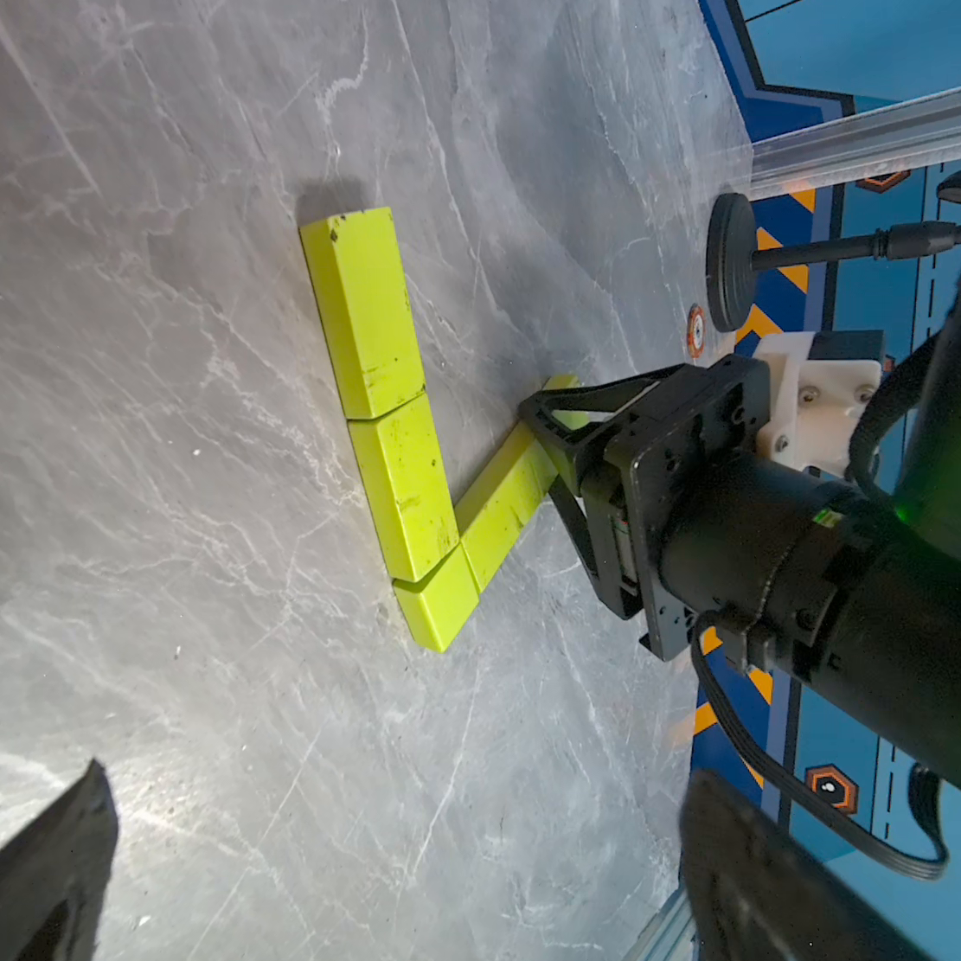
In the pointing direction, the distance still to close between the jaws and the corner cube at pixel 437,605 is 11.9 cm.
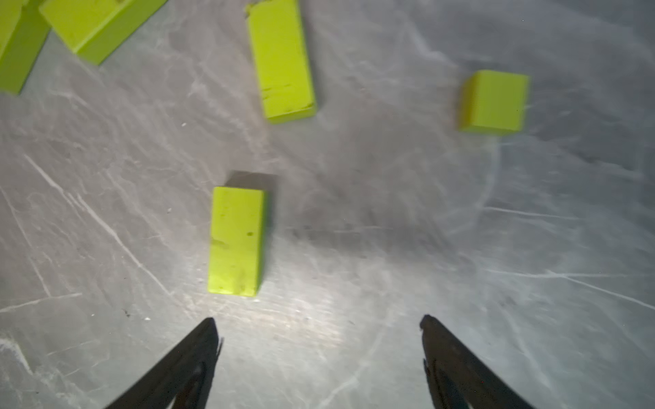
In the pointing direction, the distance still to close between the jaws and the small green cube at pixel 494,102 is 8.1 cm.
